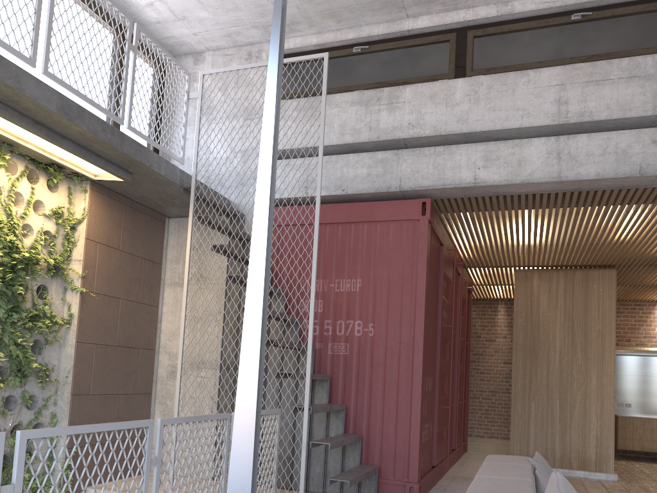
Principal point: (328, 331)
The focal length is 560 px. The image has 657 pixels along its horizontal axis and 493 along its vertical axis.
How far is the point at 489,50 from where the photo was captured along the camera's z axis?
18.8 feet

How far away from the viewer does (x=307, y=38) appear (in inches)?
249

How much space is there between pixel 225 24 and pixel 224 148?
1309mm

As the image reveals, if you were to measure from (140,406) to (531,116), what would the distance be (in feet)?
16.6

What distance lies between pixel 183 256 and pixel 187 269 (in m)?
1.29

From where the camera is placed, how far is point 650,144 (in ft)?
16.6

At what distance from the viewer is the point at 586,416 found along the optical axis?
8.56 meters

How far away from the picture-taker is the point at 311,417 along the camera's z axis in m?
5.88

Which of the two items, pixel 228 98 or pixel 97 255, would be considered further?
pixel 228 98

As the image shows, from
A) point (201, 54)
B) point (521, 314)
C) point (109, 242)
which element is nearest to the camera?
point (109, 242)

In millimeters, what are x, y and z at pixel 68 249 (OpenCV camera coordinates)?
(-2501, -789, 5422)

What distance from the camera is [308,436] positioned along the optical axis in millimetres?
5867

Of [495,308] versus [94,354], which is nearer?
[94,354]

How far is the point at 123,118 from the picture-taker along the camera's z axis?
4707mm

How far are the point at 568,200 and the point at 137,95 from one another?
16.0 ft

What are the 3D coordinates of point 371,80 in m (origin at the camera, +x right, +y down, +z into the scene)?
(0.47, -2.73, 6.14)

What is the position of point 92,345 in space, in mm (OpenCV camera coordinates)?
(-2333, 135, 5551)

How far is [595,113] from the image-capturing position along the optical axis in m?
5.24

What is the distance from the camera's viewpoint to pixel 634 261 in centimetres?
840

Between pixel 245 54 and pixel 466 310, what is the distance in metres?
4.63

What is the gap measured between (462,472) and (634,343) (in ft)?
21.5

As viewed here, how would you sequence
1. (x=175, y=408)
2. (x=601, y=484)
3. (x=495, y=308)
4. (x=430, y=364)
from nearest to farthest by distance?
1. (x=175, y=408)
2. (x=430, y=364)
3. (x=601, y=484)
4. (x=495, y=308)

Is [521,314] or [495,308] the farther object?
[495,308]
